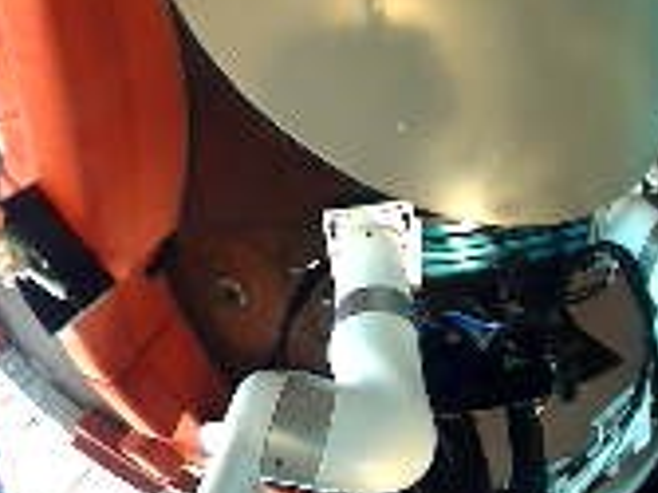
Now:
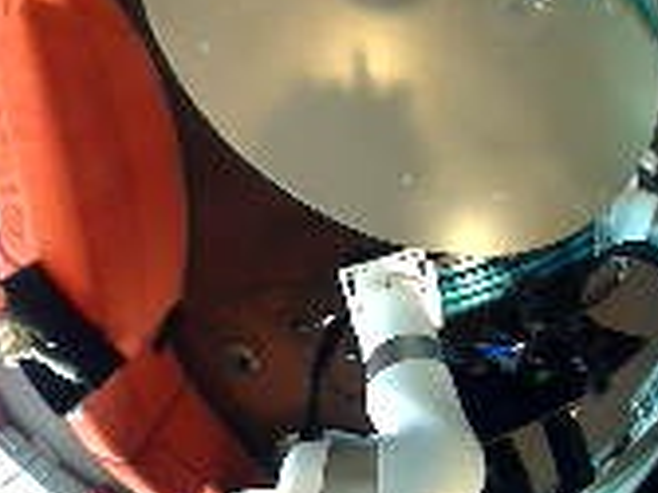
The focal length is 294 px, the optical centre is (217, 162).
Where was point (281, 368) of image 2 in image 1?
[267, 307]
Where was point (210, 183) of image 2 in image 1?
[209, 117]
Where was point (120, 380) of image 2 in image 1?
[109, 302]
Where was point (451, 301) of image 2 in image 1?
[431, 262]
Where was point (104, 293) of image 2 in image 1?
[99, 218]
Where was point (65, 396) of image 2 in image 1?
[56, 314]
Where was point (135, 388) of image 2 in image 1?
[125, 312]
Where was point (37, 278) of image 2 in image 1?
[36, 199]
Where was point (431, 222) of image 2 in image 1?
[421, 177]
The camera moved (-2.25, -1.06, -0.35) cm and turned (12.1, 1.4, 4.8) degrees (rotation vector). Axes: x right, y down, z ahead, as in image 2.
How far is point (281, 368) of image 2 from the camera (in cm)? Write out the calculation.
Match in image 1: (267, 307)
Lens distortion: too large to triangulate
Estimated depth ≈ 113.9 cm
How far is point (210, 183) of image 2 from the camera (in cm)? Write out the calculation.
Match in image 1: (209, 117)
Lens distortion: small
With the camera's turn undone = (209, 117) rotated by (-12.1, -1.4, -4.8) degrees = (201, 180)
Parallax in x = 201 − 210 = -9 px, too small to triangulate
Estimated depth ≈ 112.1 cm
